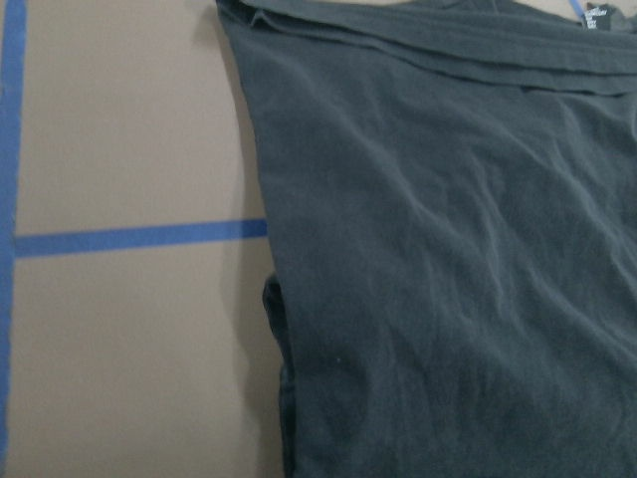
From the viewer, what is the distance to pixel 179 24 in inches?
10.11

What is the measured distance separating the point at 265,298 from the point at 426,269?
2.96 inches

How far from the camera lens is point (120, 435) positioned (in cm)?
16.7

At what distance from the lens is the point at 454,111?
27.3 cm

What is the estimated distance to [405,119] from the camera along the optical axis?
0.854ft

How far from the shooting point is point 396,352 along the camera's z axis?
194 mm

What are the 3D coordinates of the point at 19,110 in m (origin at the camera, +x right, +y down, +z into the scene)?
(-0.137, -0.060, 0.211)

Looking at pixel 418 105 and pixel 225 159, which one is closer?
pixel 225 159

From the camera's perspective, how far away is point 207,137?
0.23 meters

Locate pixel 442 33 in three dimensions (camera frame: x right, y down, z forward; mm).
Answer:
(80, -135, 301)

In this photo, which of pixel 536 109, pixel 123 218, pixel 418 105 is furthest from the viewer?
pixel 536 109

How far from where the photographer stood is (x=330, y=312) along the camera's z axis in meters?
0.19

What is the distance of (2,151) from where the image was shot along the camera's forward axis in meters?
0.20

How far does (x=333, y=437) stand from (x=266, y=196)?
0.11 meters

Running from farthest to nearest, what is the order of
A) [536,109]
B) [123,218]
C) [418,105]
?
[536,109] → [418,105] → [123,218]

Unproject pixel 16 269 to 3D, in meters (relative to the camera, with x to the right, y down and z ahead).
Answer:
(-0.119, 0.011, 0.182)

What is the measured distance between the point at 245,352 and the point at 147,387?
0.04m

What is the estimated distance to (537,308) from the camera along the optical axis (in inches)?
9.06

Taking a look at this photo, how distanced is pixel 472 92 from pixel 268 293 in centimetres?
18.6

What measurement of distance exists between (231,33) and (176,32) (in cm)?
3.0

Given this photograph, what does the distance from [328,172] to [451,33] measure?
0.15 metres

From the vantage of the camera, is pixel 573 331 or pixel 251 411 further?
pixel 573 331

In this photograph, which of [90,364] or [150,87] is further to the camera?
[150,87]
